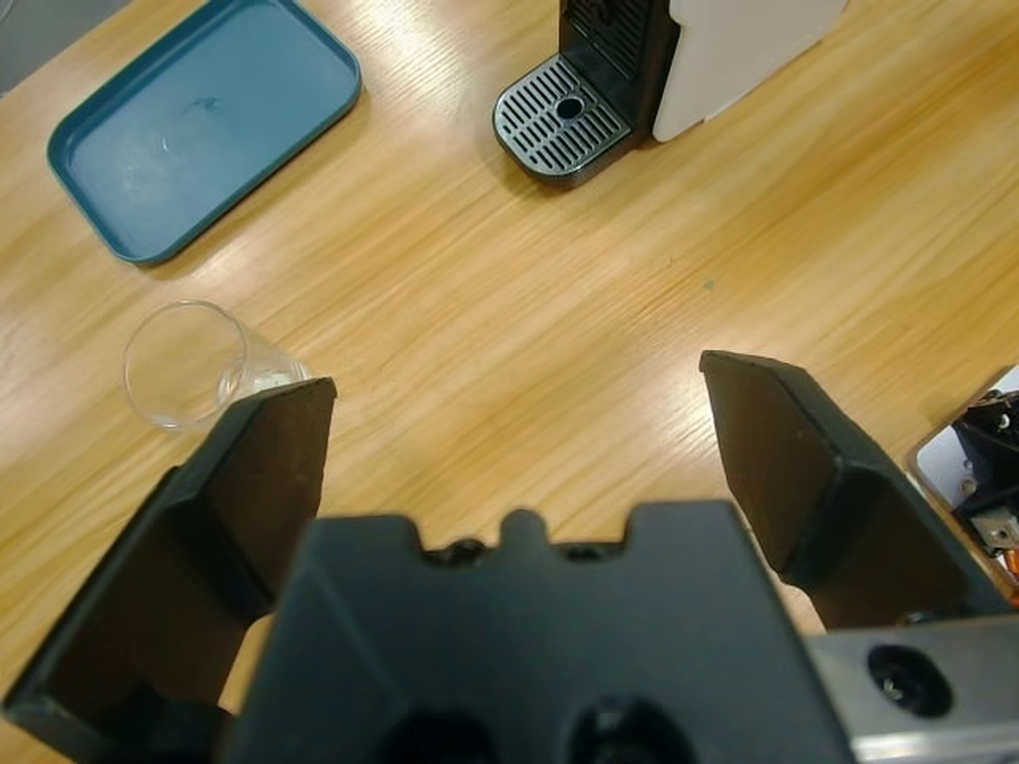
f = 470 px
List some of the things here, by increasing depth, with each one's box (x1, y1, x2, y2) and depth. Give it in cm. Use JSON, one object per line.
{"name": "black white coffee machine", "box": [494, 0, 847, 186], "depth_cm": 30.6}
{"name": "clear glass cup", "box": [123, 301, 310, 430], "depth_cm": 34.0}
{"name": "blue plastic tray", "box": [48, 0, 360, 263], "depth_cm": 37.9}

